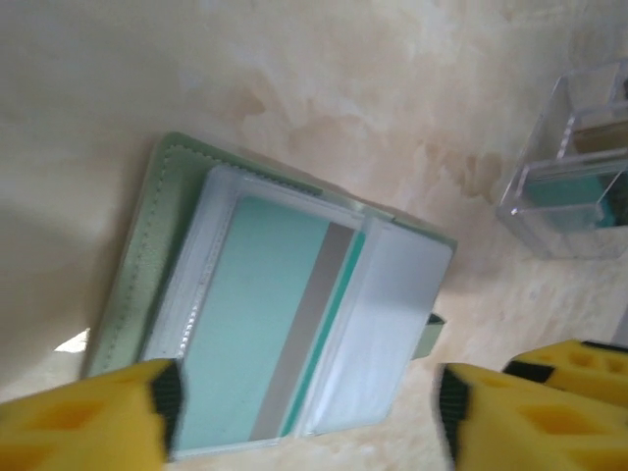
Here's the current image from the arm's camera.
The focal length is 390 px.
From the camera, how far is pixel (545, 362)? around 6.0 in
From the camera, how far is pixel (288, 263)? around 5.0 in
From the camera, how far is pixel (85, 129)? around 3.5 in
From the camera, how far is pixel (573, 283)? around 14.9 in
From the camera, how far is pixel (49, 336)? around 3.9 in
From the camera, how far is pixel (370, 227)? around 5.8 in
